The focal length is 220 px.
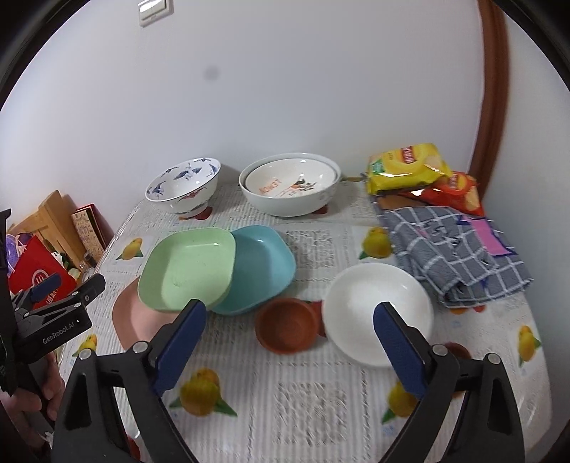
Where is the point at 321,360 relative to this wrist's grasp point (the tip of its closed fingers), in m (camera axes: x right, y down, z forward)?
(0.036, 0.100, 0.098)

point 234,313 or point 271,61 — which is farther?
point 271,61

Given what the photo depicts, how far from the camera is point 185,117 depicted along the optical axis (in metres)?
0.417

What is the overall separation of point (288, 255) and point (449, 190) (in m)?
0.355

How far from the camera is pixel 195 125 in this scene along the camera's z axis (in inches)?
17.03

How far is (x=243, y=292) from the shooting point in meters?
0.293

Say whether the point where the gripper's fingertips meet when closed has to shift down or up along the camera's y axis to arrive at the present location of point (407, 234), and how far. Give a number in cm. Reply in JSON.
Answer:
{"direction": "up", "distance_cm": 4.9}

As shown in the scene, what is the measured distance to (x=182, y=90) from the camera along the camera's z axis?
36.9cm

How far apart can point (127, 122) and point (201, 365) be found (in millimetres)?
597

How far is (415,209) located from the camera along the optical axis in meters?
0.338

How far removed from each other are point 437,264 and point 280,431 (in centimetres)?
27.0

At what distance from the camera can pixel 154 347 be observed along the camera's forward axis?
66 mm

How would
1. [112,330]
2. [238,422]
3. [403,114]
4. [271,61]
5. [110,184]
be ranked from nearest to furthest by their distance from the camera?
[238,422], [112,330], [271,61], [403,114], [110,184]

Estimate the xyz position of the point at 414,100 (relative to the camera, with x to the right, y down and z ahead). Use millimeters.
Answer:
(292, -332, 369)

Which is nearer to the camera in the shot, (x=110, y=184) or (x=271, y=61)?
(x=271, y=61)

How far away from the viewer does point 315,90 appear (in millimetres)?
385

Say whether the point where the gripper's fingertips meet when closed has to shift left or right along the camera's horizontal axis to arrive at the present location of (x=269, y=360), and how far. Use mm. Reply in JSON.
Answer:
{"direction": "left", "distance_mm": 25}

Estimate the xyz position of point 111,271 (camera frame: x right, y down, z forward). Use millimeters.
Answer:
(-373, 61, 345)

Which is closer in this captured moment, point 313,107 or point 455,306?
point 455,306

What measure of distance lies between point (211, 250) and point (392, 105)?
483 millimetres

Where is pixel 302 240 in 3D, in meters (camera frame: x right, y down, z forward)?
(0.022, -0.004, 0.364)

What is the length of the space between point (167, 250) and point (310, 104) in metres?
0.405

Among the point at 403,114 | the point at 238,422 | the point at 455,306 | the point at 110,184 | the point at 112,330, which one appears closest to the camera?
the point at 238,422

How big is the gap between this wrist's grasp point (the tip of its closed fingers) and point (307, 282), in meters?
0.181

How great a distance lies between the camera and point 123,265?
14.05 inches

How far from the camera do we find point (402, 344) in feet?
0.249

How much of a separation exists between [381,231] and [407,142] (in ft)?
0.915
